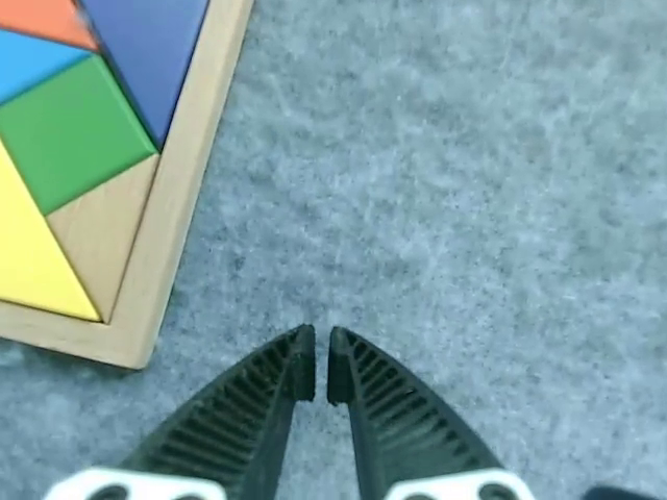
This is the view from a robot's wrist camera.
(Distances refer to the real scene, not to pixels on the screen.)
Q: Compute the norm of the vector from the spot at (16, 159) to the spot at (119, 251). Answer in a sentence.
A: distance from the spot at (16, 159) to the spot at (119, 251) is roughly 3.9 centimeters
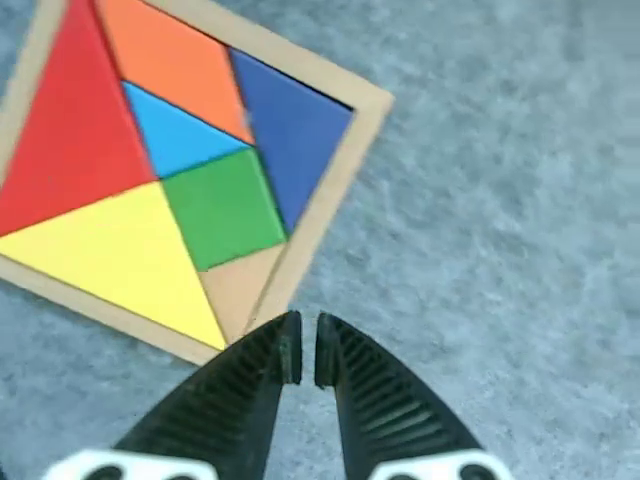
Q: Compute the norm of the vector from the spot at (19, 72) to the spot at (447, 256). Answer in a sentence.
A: distance from the spot at (19, 72) to the spot at (447, 256) is roughly 16.5 centimeters
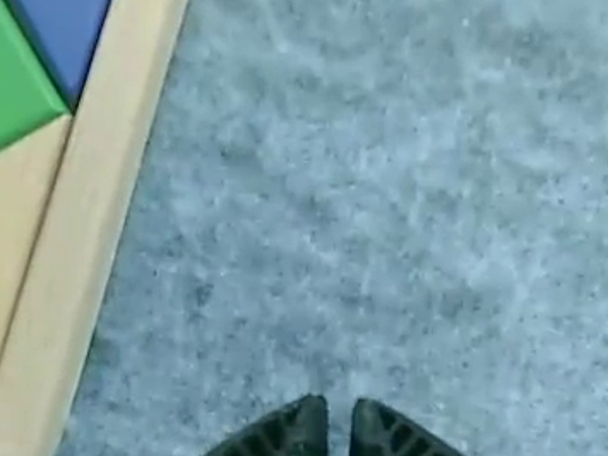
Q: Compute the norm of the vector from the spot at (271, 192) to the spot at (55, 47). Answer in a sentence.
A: distance from the spot at (271, 192) to the spot at (55, 47) is roughly 4.4 centimeters
